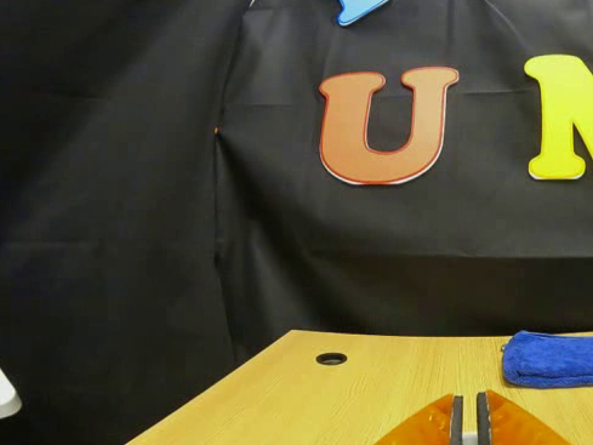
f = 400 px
Input: Which one is deeper in the image, the surface at x=412, y=92 or the surface at x=233, y=142?
A. the surface at x=233, y=142 B. the surface at x=412, y=92
Output: A.
Input: Compute the depth of the surface at x=486, y=211 in camera coordinates.
A. 43 cm B. 88 cm C. 62 cm D. 30 cm
Output: C.
Input: Which is nearer to the camera, would you say: the surface at x=343, y=416 or the surface at x=200, y=24?
A. the surface at x=200, y=24 B. the surface at x=343, y=416
Output: B.
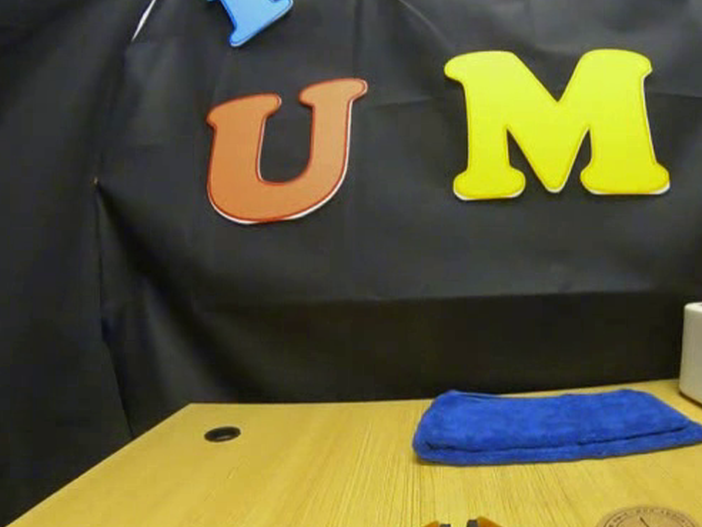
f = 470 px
Input: Which one is deeper in the image, the surface at x=639, y=106 or the surface at x=238, y=110?
A. the surface at x=639, y=106 B. the surface at x=238, y=110
Output: B.
Input: Compute the depth of the surface at x=485, y=92 in camera coordinates.
A. 218 cm B. 119 cm C. 65 cm D. 35 cm
Output: C.
Input: Which is nearer to the camera, would you say: the surface at x=447, y=144 or the surface at x=241, y=40?
A. the surface at x=447, y=144 B. the surface at x=241, y=40
Output: A.
